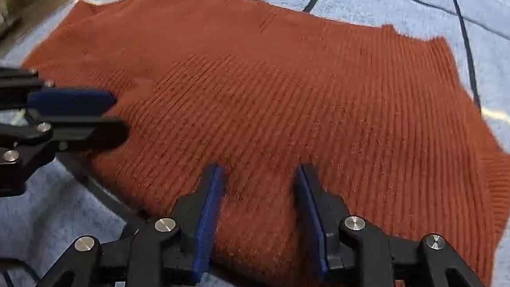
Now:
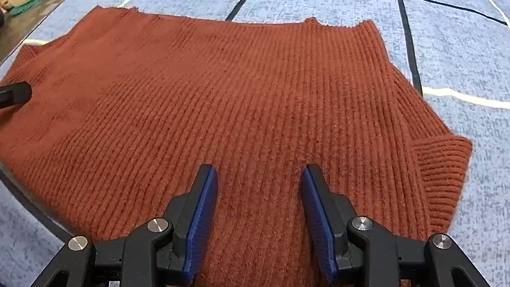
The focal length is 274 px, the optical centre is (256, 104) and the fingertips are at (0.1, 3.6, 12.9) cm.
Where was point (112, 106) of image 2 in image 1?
[190, 77]
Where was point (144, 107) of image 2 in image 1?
[229, 83]
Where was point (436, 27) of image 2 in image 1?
[492, 54]
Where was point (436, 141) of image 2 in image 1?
[499, 158]
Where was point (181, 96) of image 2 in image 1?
[268, 77]
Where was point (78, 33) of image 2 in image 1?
out of view
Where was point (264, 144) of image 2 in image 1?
[353, 134]
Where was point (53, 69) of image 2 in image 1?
[112, 32]
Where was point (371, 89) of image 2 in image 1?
[446, 101]
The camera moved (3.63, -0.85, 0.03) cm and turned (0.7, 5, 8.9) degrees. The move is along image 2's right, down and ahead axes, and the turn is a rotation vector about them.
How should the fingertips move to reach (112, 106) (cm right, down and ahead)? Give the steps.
Match in image 1: (190, 77)
Lens distortion: too large to triangulate
Depth by eye ≈ 15.7 cm
Right of the camera ≈ -9.1 cm
Down from the camera ≈ 0.1 cm
From the fingertips = (right, down, depth) - fingertips = (-9.1, 0.1, 15.7) - (0.1, 3.6, 12.9) = (-9.2, -3.5, 2.8) cm
Would closing now pinch that exact spot? no
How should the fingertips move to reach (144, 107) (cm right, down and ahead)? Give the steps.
Match in image 1: (229, 83)
Lens distortion: too large to triangulate
Depth by eye ≈ 15.4 cm
Right of the camera ≈ -6.7 cm
Down from the camera ≈ 0.2 cm
From the fingertips = (right, down, depth) - fingertips = (-6.7, 0.2, 15.4) - (0.1, 3.6, 12.9) = (-6.8, -3.4, 2.5) cm
Would closing now pinch that exact spot? no
